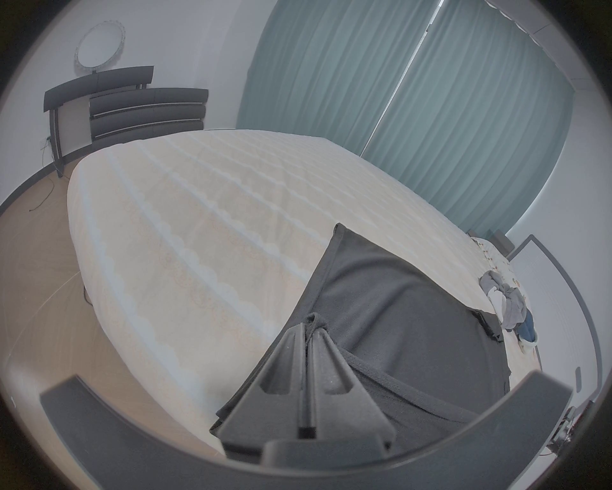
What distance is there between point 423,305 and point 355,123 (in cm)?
167.8

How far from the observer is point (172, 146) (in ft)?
0.975

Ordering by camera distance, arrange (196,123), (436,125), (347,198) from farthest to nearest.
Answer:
(196,123), (436,125), (347,198)

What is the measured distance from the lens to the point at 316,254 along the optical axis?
224 mm

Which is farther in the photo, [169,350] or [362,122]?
[362,122]

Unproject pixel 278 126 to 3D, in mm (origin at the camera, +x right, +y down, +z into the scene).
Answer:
(-310, -1368, 1638)

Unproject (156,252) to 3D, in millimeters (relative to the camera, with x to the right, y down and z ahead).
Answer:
(-156, 7, 138)

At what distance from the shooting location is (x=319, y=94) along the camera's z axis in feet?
4.185

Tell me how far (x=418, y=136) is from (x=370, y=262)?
5.215 ft

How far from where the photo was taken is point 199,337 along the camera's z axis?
109mm

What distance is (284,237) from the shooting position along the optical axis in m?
0.223

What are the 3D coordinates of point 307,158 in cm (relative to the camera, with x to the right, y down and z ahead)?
(0.6, -30.0, 53.2)

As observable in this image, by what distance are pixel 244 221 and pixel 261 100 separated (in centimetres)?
216.9

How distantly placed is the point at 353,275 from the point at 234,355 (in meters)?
0.164

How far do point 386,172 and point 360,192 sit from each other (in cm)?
122.0

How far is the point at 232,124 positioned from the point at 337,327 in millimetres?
2648

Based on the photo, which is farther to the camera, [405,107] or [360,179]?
[405,107]

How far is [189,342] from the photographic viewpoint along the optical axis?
10.2 centimetres

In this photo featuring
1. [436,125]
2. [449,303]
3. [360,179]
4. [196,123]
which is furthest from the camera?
[196,123]

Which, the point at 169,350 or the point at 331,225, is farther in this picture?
the point at 331,225

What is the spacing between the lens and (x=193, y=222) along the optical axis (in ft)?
0.599

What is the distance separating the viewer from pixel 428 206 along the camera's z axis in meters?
0.913

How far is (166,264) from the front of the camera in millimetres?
136
